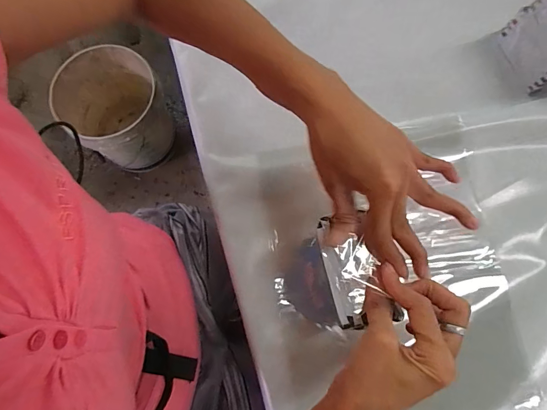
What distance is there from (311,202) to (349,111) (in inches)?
7.61

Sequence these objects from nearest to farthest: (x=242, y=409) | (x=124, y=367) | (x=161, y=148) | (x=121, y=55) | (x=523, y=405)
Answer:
(x=124, y=367), (x=523, y=405), (x=242, y=409), (x=121, y=55), (x=161, y=148)

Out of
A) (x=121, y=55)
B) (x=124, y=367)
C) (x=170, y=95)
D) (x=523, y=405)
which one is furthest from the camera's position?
(x=170, y=95)

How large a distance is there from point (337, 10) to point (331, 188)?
1.128ft

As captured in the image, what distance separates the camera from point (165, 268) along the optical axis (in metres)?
0.493

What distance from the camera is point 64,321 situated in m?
0.244

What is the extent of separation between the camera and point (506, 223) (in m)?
0.453

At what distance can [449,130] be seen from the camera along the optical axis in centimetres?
46.6

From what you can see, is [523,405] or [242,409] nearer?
[523,405]

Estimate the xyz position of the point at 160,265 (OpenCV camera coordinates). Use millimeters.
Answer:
(-146, 78, 486)

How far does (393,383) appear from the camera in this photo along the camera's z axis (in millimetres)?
246

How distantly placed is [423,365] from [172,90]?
139.9 cm

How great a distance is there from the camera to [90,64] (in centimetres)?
115.1

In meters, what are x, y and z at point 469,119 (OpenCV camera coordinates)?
(0.247, -0.107, 0.474)

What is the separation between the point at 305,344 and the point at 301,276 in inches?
2.99

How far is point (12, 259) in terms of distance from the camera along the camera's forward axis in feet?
0.728

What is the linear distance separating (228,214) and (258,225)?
0.039 m

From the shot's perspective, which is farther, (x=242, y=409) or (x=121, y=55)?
(x=121, y=55)

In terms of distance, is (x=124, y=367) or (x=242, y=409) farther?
(x=242, y=409)

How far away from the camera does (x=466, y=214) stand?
0.303 meters

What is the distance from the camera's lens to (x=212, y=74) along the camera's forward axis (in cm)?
49.7

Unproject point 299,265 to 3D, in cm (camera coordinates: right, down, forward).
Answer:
(3.1, 7.2, 45.0)

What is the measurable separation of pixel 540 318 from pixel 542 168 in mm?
176
